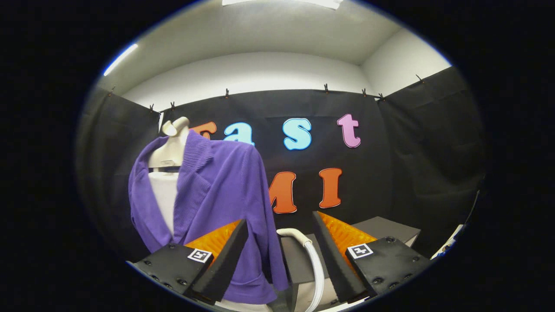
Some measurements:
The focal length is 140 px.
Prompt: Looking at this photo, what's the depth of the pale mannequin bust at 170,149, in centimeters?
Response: 28.1 centimeters or so.

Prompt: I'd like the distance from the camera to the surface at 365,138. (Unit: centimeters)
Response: I'd estimate 97.3 centimeters.

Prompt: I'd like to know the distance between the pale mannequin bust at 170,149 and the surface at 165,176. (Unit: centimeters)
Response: Somewhere around 8.1 centimeters.

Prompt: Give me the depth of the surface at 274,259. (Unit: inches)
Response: It's roughly 10.2 inches from the lens.

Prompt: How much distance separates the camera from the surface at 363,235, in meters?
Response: I'd say 0.085 meters.

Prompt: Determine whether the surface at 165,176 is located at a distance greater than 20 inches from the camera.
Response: No

